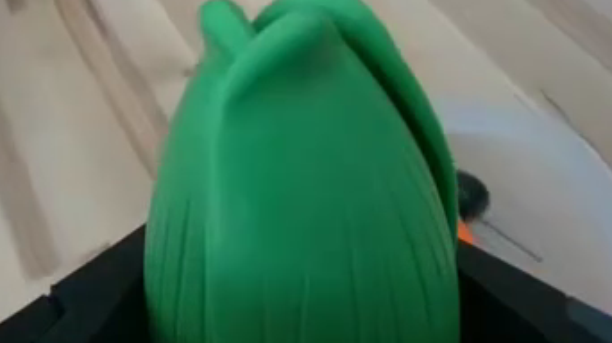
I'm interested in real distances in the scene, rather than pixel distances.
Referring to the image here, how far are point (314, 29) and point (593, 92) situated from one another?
0.307 m

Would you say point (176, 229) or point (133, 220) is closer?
point (176, 229)

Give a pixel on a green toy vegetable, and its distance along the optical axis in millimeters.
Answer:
(301, 179), 68 millimeters

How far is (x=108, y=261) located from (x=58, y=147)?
0.273 meters

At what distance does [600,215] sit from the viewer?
287mm

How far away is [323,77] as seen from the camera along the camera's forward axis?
70mm

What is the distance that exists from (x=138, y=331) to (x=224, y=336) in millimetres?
19

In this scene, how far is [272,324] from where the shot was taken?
6.8 cm

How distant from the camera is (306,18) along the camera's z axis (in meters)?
0.070

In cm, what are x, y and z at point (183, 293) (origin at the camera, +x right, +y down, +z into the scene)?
(-1.5, 1.5, 7.1)

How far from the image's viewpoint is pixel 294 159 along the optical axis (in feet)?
0.222

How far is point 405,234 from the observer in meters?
0.072

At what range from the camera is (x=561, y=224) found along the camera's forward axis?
0.941 ft

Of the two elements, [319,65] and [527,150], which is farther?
[527,150]

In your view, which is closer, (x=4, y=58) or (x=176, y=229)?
(x=176, y=229)

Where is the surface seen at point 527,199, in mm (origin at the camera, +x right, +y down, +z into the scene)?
(105, 13, 296)

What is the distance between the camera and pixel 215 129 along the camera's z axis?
6.8 centimetres

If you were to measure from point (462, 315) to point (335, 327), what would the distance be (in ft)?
0.083
